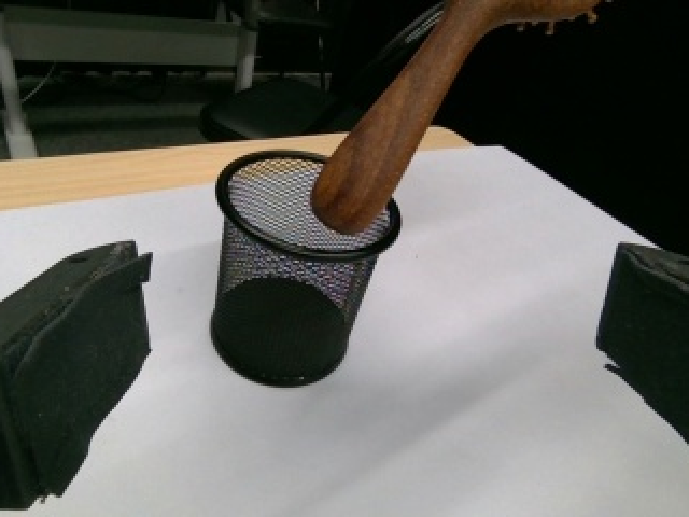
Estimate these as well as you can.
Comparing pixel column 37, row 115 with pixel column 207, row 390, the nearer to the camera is pixel column 207, row 390.
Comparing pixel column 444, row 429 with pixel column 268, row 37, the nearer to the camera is pixel column 444, row 429.
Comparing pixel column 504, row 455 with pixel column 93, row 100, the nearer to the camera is pixel column 504, row 455.
